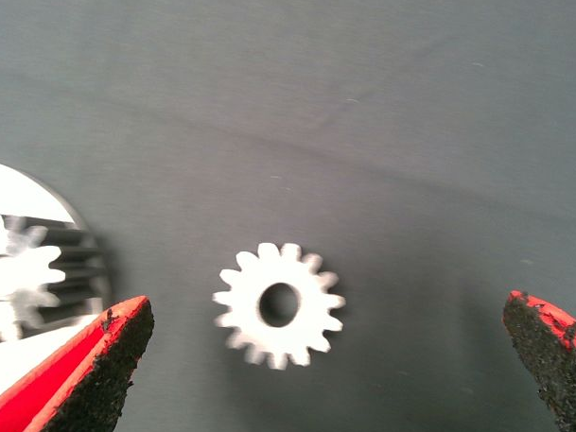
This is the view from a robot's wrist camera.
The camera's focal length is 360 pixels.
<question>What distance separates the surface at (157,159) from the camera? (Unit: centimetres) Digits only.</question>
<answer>15.9</answer>
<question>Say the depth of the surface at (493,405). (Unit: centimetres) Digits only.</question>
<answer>14.5</answer>
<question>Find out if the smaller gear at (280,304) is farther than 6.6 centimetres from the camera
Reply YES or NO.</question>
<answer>YES</answer>
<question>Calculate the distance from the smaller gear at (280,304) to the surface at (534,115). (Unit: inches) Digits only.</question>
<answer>5.4</answer>
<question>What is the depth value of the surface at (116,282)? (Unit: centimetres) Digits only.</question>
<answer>15.6</answer>
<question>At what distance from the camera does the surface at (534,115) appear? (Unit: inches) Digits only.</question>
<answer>6.1</answer>
